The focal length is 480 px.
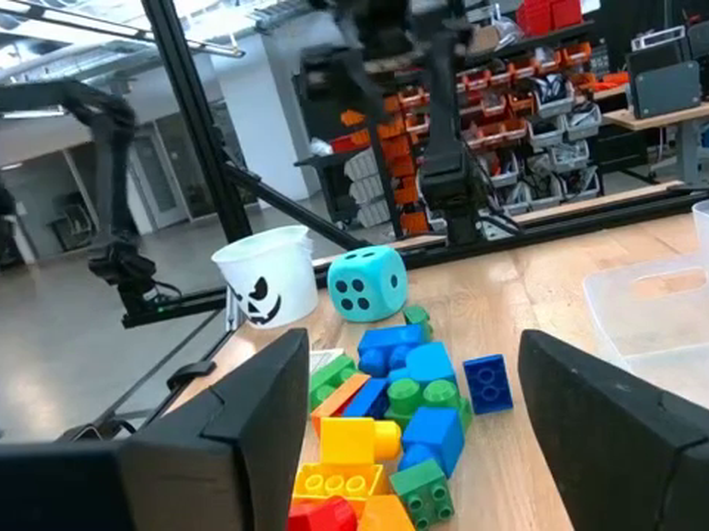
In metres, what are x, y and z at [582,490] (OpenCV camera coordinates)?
(0.039, 0.038, 0.079)

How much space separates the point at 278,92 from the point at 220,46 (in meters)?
0.743

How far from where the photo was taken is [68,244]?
16.673 ft

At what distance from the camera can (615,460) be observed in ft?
0.228

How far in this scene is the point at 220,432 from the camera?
0.203 ft

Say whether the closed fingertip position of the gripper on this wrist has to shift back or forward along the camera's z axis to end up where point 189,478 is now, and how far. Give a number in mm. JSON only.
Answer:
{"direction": "back", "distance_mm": 58}

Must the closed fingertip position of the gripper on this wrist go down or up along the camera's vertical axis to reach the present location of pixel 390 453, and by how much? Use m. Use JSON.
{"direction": "down", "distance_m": 0.117}

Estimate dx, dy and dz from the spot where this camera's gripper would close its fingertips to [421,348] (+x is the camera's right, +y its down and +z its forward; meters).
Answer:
(0.049, 0.060, 0.345)

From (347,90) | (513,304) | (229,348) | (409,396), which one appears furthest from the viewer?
(229,348)

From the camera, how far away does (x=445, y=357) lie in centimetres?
43.0

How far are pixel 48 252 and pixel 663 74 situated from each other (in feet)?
18.119

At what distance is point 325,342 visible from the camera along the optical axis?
60.1cm

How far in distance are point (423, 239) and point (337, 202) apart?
278.4 centimetres

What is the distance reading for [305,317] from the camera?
696mm

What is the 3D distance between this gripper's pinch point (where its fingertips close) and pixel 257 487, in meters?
0.050

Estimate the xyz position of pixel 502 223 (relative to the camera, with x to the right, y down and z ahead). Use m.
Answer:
(0.240, -0.068, 0.762)

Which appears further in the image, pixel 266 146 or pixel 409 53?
pixel 266 146

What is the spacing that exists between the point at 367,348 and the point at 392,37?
12.45 inches

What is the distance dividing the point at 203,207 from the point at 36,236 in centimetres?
172.6

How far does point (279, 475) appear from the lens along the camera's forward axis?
3.20 inches

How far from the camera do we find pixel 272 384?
77 millimetres

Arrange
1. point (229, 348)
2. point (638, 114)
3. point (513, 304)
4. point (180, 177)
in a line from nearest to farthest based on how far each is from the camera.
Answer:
point (513, 304)
point (229, 348)
point (638, 114)
point (180, 177)

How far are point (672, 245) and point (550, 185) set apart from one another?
5.801 ft

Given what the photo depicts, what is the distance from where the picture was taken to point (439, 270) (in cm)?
73.0

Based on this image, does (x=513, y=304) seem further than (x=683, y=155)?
No

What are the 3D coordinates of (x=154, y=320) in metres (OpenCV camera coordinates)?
(-0.368, 0.102, 0.894)

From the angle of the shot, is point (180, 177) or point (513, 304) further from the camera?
point (180, 177)
